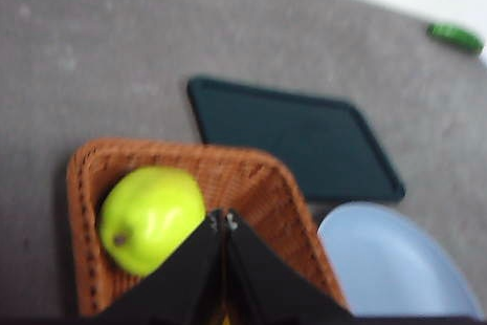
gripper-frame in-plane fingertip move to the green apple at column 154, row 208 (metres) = left by 0.046; down by 0.086
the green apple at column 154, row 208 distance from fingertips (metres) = 0.186
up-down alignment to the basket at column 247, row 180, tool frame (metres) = down by 0.121
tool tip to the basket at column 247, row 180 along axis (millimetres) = 269
